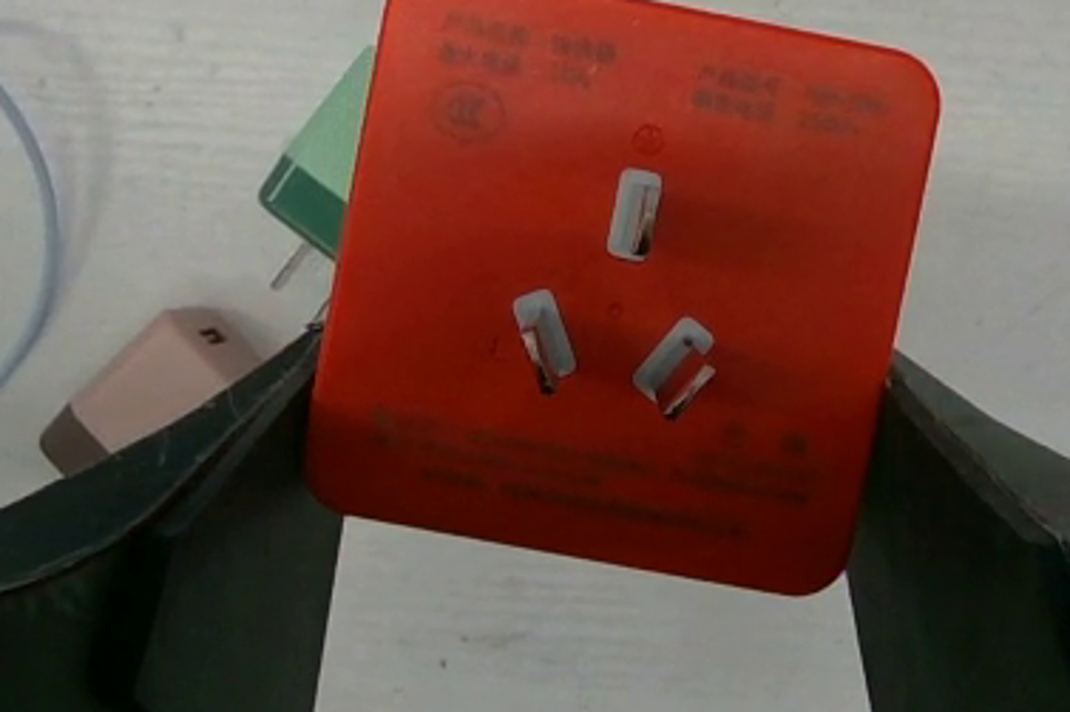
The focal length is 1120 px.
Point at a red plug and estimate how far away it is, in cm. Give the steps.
Position in the image: (622, 270)
Edge pixels: (344, 227), (893, 332)
Span in pixels = sqrt((893 - 344)^2 + (332 - 227)^2) = 559 px
True span: about 5.8 cm
Distance = focal length * true span / span in pixels = 1120 * 5.8 / 559 = 11.6 cm
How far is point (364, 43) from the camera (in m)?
0.272
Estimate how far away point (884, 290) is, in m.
0.116
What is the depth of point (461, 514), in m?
0.117
